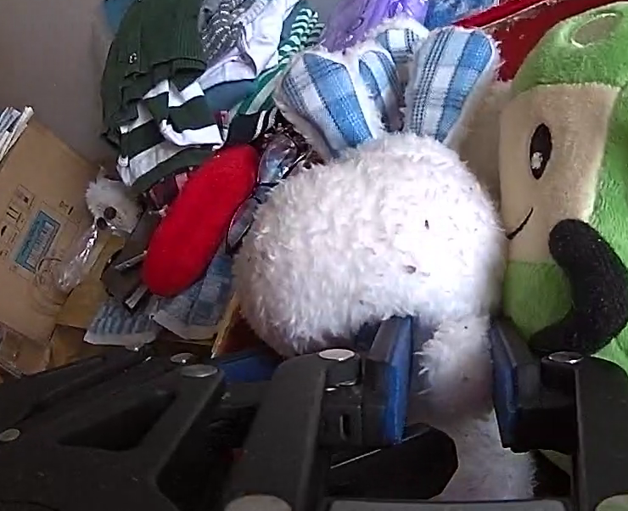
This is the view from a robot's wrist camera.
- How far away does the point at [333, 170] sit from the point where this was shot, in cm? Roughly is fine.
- I'd estimate 17 cm.
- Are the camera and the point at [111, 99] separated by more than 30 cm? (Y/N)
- Y.
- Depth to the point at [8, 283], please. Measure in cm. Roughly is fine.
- The depth is 109 cm.
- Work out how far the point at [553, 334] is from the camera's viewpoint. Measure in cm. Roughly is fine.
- Estimated at 14 cm.
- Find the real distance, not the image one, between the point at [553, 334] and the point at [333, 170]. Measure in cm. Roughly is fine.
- They're about 7 cm apart.
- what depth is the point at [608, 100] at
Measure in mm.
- Its depth is about 135 mm.
